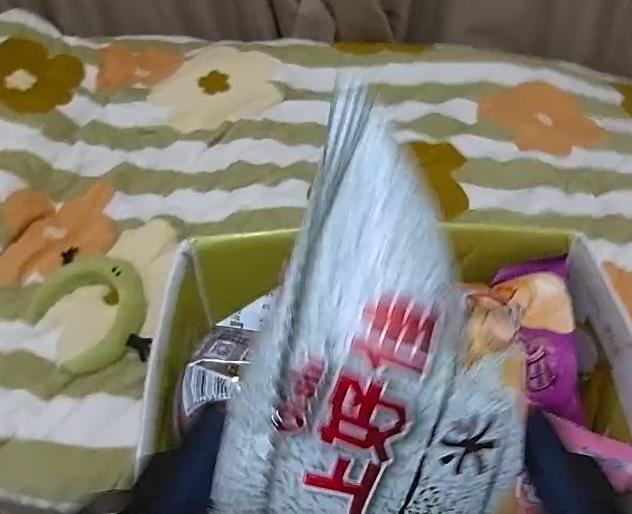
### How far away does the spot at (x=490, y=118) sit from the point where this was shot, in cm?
Depth: 85.5 cm.

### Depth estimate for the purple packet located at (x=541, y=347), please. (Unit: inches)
I'd estimate 8.8 in.

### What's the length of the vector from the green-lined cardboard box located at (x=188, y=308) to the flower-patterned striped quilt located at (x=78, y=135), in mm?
Best guess: 737 mm.

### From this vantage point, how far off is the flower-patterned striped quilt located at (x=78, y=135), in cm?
I'd say 82.8 cm.

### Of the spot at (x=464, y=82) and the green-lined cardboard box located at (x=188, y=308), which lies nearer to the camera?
It's the green-lined cardboard box located at (x=188, y=308).

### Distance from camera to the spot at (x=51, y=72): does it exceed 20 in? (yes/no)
Yes.

